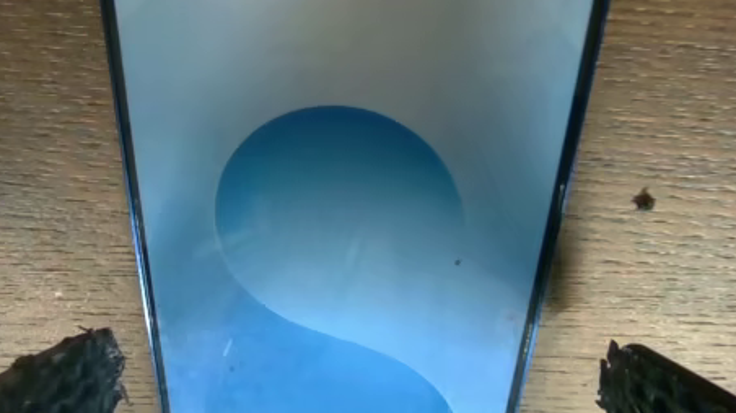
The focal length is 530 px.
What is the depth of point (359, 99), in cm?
8.4
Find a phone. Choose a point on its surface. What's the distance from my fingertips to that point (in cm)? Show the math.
Where the fingertips would meet: pixel (365, 368), depth ≈ 9.5 cm
Phone: pixel (354, 51), depth ≈ 8.1 cm
Forward = object depth - fingertip depth = 8.1 - 9.5 = -1.4 cm
Right of the fingertips ≈ -0.2 cm
Down from the fingertips ≈ -5.4 cm
Distance = √(forward² + right² + down²) = √((-1.4)² + (-0.2)² + (-5.4)²) = 5.6 cm
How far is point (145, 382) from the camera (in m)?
0.122
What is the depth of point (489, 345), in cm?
10.2
